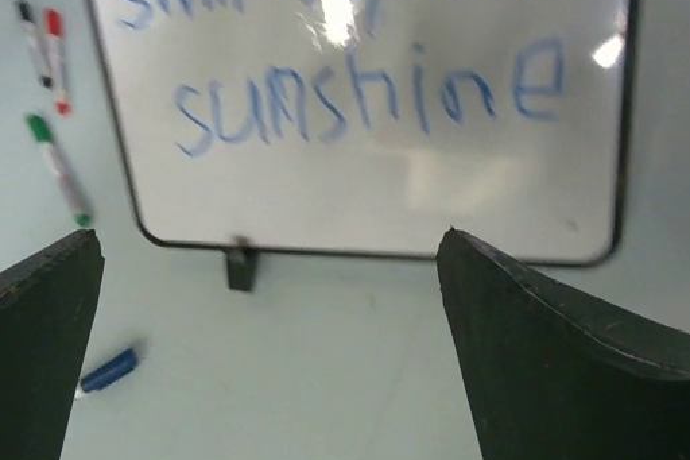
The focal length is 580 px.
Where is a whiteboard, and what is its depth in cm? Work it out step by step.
Pixel: (365, 31)
Edge pixels: (97, 34), (630, 59)
Apparent size = √((630 − 97)² + (59 − 34)²) = 534 px
Actual size ≈ 29.3 cm
Distance = focal length × actual size / apparent size = 580 × 29.3 / 534 = 31.8 cm
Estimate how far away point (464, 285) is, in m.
0.128
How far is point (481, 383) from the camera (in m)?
0.118
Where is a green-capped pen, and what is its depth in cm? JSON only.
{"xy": [35, 120], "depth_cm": 52.8}
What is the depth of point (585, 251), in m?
0.303
